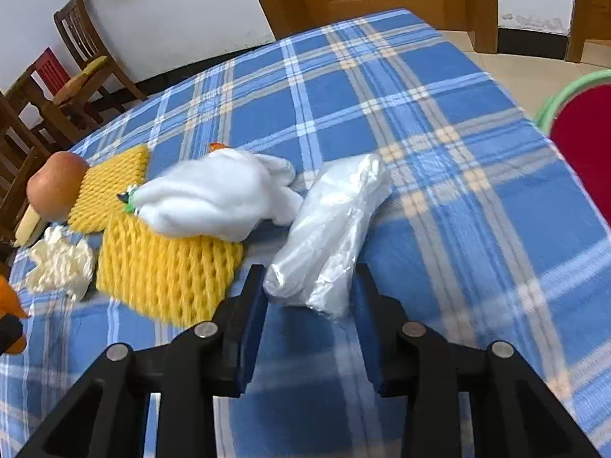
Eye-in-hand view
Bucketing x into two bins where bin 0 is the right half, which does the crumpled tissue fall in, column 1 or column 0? column 1
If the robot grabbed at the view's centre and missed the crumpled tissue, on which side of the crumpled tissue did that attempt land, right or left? right
